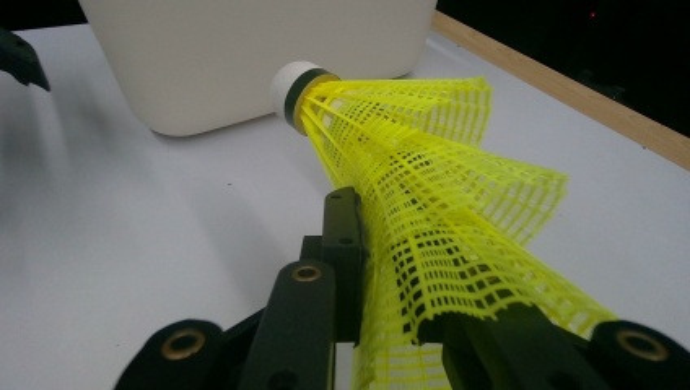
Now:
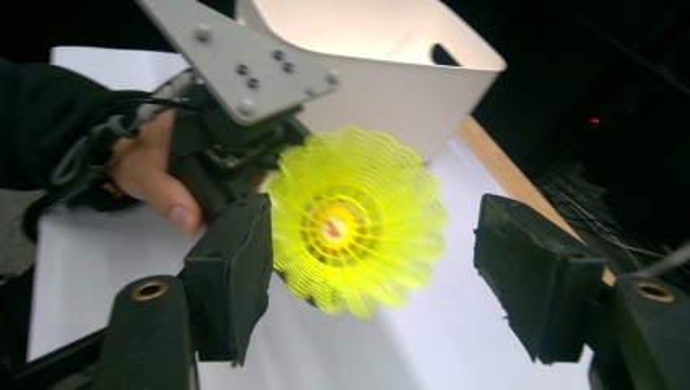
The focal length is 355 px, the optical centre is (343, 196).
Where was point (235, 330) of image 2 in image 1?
on the gripper
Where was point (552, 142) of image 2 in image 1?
[552, 50]
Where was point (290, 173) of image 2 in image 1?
moved
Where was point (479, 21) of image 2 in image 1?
out of view
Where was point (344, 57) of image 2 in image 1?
out of view
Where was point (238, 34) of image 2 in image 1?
out of view
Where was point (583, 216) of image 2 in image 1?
hidden
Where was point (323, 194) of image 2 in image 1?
moved
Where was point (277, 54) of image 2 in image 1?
moved
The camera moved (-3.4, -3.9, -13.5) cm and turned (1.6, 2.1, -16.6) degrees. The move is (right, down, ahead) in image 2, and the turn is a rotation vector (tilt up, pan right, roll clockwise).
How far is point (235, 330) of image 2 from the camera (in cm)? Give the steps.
Same point in image 1: it moves with the camera, so can't triangulate
Depth ≈ 6.8 cm
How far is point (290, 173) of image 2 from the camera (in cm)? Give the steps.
Same point in image 1: it moved, so can't triangulate
Depth ≈ 15.0 cm
